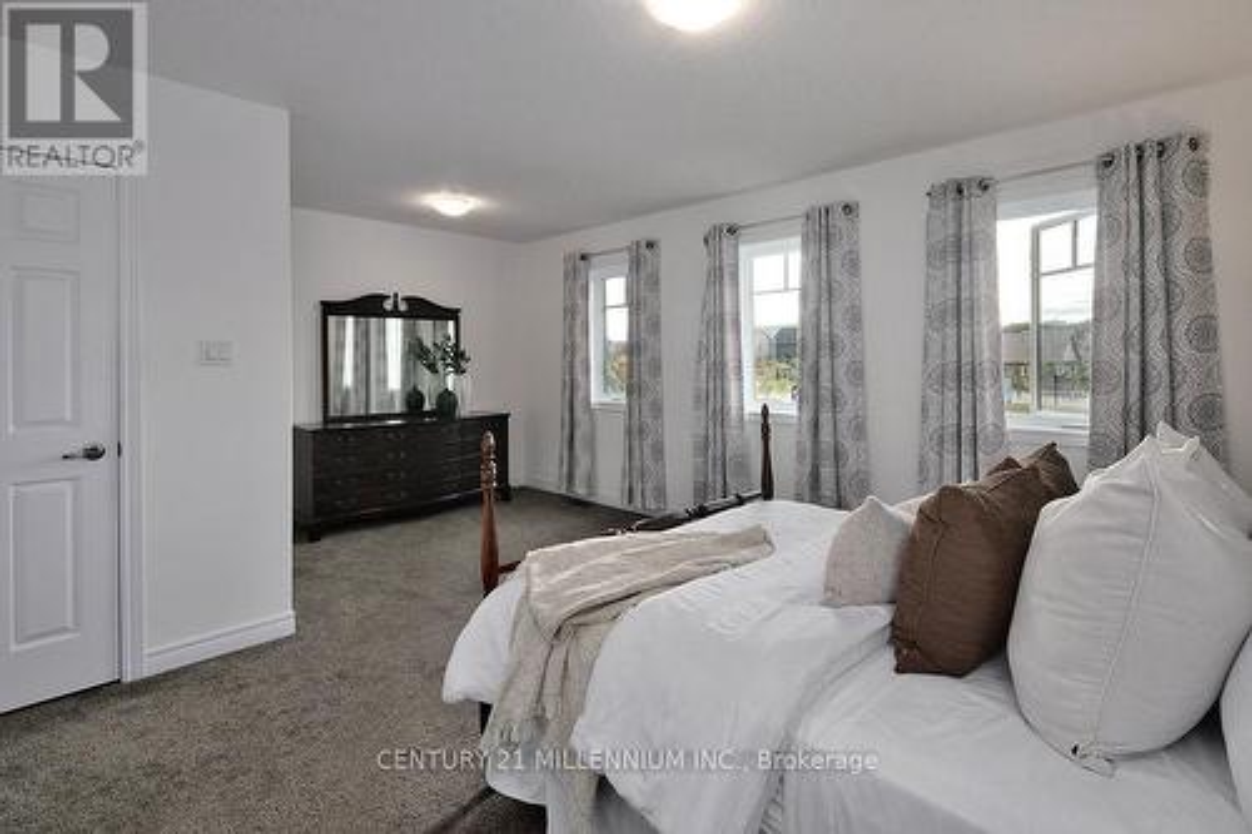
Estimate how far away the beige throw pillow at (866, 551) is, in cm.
153.8
